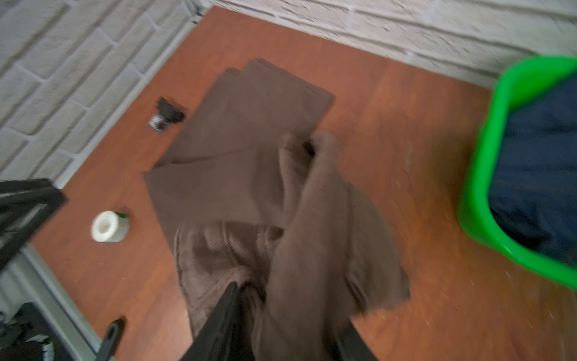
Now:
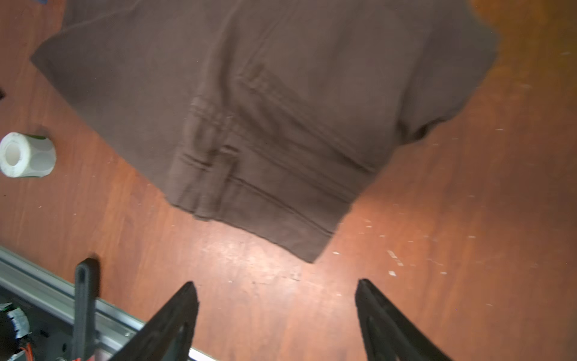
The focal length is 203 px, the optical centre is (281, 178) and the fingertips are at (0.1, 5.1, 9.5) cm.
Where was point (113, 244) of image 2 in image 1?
[141, 313]
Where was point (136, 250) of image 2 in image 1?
[155, 325]
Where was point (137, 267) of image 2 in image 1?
[151, 340]
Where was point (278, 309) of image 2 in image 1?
out of view
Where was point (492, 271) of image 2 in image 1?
out of view
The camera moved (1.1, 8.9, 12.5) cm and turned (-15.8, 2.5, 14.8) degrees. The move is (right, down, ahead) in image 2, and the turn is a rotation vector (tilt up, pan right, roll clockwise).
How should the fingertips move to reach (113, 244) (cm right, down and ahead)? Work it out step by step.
In image 1: (141, 313)
Lens distortion: small, but non-square pixels can throw off triangulation
Estimated depth ~ 25.5 cm
Right of the camera ~ -21.2 cm
Down from the camera ~ 7.7 cm
From the fingertips = (right, down, depth) - fingertips = (-21.2, 7.7, 25.5) - (0.1, 5.1, 9.5) = (-21.3, 2.6, 16.0) cm
If I closed now, would that point be between the fingertips? no
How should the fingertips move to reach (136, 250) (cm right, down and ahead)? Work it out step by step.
In image 1: (155, 325)
Lens distortion: small, but non-square pixels can throw off triangulation
Estimated depth ~ 25.0 cm
Right of the camera ~ -17.9 cm
Down from the camera ~ 8.3 cm
From the fingertips = (right, down, depth) - fingertips = (-17.9, 8.3, 25.0) - (0.1, 5.1, 9.5) = (-18.0, 3.2, 15.5) cm
If I closed now, would that point be between the fingertips? no
